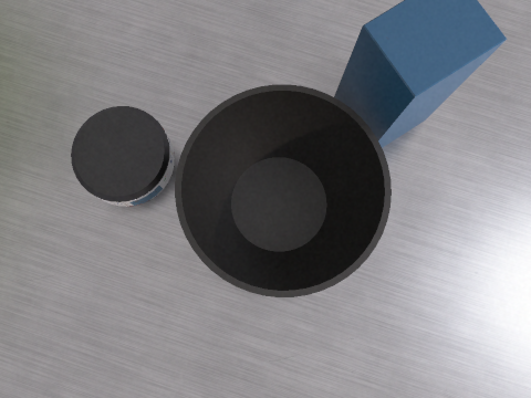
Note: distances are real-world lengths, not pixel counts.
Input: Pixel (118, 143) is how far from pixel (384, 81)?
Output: 0.23m
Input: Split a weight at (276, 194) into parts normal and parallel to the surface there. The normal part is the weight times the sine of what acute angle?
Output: 90 degrees
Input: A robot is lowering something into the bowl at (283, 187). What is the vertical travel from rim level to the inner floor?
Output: 0.08m
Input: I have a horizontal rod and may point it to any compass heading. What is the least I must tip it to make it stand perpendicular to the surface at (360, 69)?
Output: 0 degrees
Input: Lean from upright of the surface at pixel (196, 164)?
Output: 16 degrees
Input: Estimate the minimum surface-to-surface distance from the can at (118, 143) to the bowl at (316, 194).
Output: 0.03m
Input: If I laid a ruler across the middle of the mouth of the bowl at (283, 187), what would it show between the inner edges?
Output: 0.15m
